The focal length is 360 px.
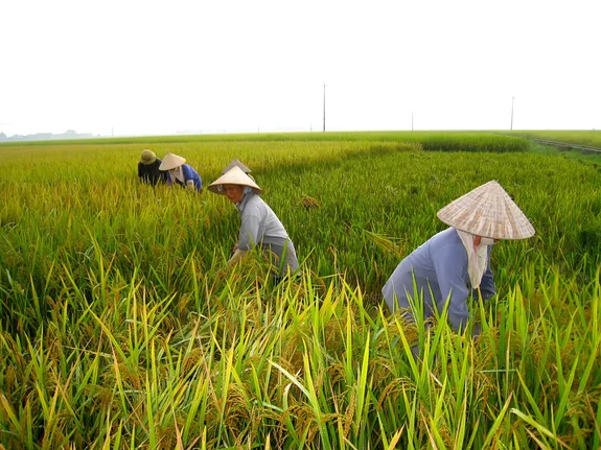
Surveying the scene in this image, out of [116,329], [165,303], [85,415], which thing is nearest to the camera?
[85,415]

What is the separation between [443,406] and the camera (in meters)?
0.95

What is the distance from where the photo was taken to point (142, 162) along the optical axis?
16.4 ft

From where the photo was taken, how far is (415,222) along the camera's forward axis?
3.14 m

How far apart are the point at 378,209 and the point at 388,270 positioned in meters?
1.45

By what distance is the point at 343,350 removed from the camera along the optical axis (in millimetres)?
1267

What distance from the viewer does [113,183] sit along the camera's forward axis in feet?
15.0

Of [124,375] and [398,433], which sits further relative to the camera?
[124,375]

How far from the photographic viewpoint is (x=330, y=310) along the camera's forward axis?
4.51 ft

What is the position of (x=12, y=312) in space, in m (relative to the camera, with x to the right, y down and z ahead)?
(-1.27, 0.39, 1.62)

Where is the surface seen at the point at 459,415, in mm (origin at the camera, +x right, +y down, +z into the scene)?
(391, 468, 894)

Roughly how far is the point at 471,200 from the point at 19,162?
914 cm

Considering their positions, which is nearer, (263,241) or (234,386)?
(234,386)

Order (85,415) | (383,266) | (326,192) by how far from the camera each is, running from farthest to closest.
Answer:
(326,192)
(383,266)
(85,415)

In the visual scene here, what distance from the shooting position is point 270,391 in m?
1.11

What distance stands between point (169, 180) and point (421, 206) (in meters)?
3.33

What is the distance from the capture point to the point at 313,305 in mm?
1329

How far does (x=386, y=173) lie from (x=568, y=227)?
3407mm

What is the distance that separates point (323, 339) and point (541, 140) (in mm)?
30796

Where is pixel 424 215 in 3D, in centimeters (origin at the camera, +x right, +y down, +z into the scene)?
(116, -9, 338)

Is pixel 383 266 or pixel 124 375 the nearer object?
pixel 124 375

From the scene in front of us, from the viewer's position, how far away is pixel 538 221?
333 cm

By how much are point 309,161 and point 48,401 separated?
7388 mm
